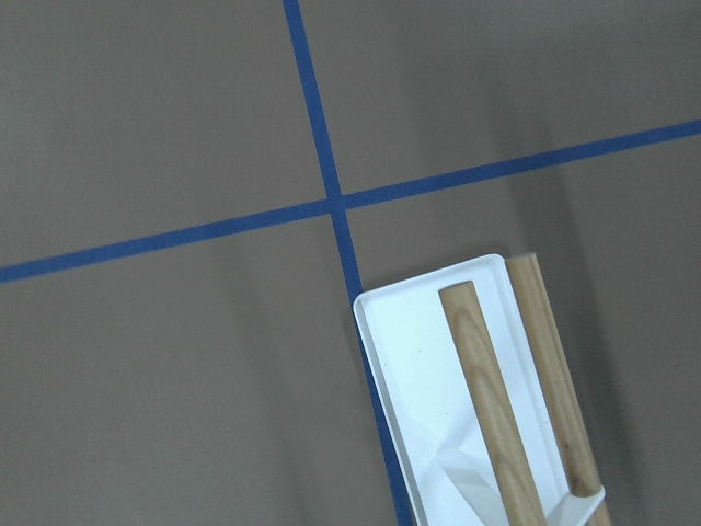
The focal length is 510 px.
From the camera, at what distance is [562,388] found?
0.782 ft

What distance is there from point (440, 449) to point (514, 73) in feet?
0.843

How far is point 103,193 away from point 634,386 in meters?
0.376

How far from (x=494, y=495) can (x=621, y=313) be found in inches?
6.50

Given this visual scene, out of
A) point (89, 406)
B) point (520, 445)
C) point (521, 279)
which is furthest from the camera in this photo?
point (89, 406)

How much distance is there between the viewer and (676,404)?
35.0 cm

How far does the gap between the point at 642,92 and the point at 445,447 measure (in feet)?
0.914

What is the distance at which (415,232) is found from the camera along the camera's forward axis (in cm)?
34.0

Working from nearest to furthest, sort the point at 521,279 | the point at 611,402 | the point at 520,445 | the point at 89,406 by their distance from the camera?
the point at 520,445, the point at 521,279, the point at 89,406, the point at 611,402

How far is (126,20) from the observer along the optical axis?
0.330 metres

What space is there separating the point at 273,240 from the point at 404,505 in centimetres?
19.4

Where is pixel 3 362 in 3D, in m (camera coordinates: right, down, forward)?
(-0.219, 0.061, 0.320)

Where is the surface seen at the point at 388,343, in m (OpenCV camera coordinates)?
(0.024, 0.051, 0.335)

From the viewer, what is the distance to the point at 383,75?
0.341 metres

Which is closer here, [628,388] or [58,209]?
[58,209]

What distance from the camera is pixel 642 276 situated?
35.0cm

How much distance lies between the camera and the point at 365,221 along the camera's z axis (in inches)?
13.29

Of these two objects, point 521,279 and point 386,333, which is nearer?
point 521,279

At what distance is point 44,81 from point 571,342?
0.386m

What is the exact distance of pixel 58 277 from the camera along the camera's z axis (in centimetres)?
32.3

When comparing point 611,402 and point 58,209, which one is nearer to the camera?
point 58,209

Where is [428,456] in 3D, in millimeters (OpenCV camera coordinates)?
(51, 125, 334)

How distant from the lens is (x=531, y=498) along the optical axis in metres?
0.208
